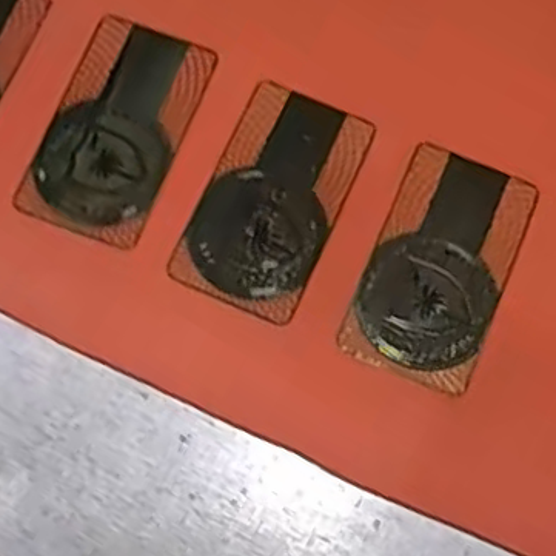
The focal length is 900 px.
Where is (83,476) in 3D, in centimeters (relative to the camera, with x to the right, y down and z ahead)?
(-6.7, 6.9, 31.1)

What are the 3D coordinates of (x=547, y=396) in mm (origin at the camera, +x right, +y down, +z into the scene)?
(94, 41, 313)

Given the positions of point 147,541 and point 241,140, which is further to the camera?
point 241,140

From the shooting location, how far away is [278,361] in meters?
0.320

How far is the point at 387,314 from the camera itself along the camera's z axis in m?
0.321

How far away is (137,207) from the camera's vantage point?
330 mm

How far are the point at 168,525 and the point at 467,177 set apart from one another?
0.165 meters

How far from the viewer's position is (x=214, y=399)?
12.52 inches

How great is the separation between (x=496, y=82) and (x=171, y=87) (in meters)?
0.131

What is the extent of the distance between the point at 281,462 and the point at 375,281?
0.073m

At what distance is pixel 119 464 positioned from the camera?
1.026 feet

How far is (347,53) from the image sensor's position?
36.0cm

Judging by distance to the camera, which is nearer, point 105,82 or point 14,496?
point 14,496

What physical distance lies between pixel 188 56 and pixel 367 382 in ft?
0.464

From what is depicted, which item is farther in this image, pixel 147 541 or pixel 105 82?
pixel 105 82

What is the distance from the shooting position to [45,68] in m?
0.347

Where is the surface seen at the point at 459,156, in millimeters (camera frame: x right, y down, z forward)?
(68, -45, 338)

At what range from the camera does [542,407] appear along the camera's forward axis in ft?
1.022

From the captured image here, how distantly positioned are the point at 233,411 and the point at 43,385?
6.8 centimetres

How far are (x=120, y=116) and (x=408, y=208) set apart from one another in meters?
0.113

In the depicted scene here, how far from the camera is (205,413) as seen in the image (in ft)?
1.043
